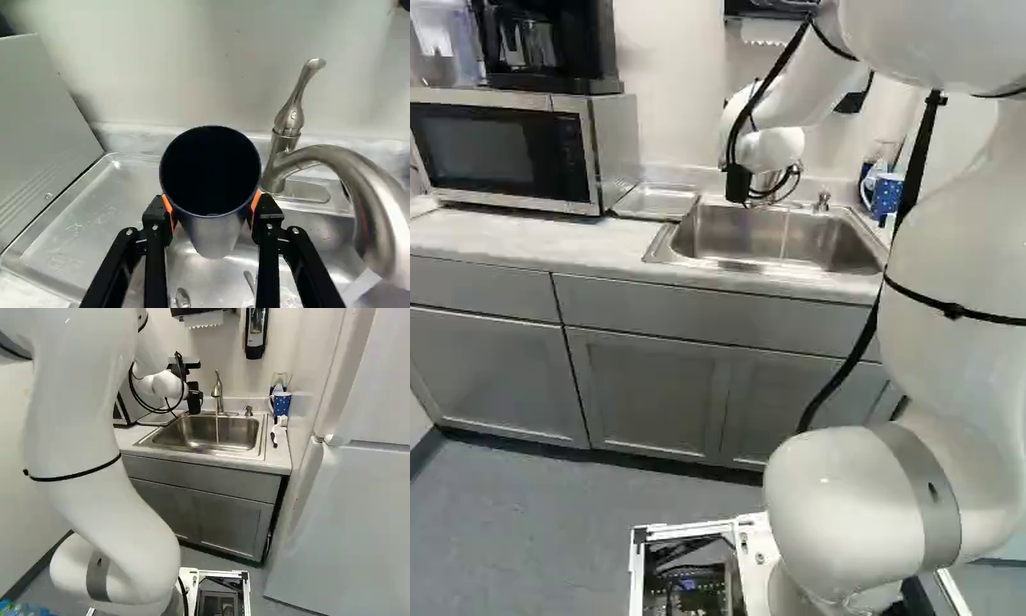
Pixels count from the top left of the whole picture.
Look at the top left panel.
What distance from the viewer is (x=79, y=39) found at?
0.319 m

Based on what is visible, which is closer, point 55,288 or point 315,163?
point 315,163

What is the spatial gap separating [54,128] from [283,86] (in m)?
0.488

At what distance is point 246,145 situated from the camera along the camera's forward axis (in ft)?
0.454

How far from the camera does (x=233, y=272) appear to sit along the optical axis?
0.401 metres

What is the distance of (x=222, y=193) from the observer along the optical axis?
0.669ft

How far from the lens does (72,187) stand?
14.29 inches

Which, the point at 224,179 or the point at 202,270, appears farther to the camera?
the point at 202,270

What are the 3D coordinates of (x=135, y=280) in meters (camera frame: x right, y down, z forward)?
(-0.124, 0.198, 0.247)

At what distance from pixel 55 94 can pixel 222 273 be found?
57.1cm

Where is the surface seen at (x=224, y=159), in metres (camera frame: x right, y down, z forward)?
(0.015, -0.001, 0.167)

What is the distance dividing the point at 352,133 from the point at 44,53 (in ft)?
2.191

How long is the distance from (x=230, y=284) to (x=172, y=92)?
502mm

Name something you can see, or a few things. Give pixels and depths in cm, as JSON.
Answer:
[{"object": "curved steel faucet", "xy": [333, 157], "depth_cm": 15.3}, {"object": "dark cup", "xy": [210, 173], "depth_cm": 18.3}]

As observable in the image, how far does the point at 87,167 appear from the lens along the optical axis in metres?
0.410

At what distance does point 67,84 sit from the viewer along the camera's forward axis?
0.398 metres

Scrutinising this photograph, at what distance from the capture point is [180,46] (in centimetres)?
29.9

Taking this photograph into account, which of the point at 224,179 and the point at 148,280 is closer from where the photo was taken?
the point at 148,280
